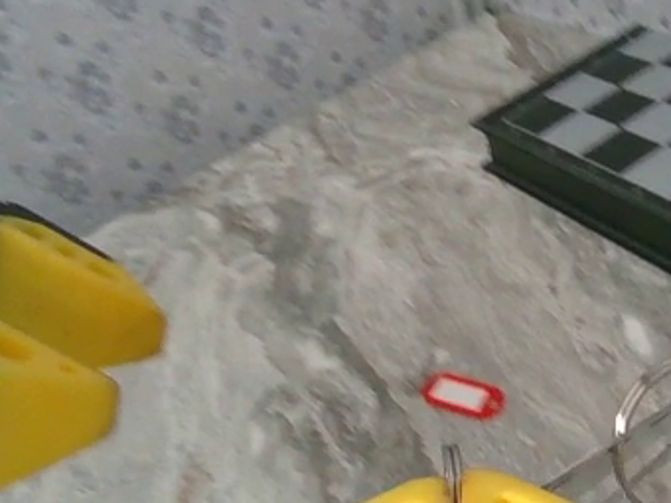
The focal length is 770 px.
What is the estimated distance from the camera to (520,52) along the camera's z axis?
0.72 metres

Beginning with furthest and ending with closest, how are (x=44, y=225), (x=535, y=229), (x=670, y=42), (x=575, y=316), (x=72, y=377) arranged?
1. (x=670, y=42)
2. (x=535, y=229)
3. (x=575, y=316)
4. (x=44, y=225)
5. (x=72, y=377)

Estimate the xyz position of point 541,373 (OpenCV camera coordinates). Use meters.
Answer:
(0.115, 0.068, 0.420)

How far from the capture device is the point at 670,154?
0.46 meters

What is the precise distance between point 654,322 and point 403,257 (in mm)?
182

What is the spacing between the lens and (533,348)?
435mm

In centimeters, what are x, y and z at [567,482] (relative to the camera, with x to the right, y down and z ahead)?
(11.2, 11.2, 36.5)

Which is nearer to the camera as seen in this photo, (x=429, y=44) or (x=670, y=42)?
(x=670, y=42)

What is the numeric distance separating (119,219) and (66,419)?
531 mm

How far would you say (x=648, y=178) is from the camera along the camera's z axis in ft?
1.48

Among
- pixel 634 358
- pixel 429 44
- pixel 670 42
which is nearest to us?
pixel 634 358

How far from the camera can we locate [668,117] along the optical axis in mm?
495

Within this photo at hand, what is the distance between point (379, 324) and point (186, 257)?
200 millimetres

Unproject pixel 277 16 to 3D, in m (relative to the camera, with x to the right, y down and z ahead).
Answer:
(-0.056, -0.232, 0.768)

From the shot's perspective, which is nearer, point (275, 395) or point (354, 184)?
point (275, 395)

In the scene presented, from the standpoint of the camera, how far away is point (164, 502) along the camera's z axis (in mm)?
443

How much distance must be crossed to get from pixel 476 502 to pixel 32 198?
705 millimetres

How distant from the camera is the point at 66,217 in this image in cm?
74.7

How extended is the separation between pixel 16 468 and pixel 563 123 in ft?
1.43

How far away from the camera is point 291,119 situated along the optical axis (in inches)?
32.29

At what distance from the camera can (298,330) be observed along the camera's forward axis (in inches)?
20.31

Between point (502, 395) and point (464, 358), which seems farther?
point (464, 358)

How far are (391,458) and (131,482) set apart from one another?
155mm
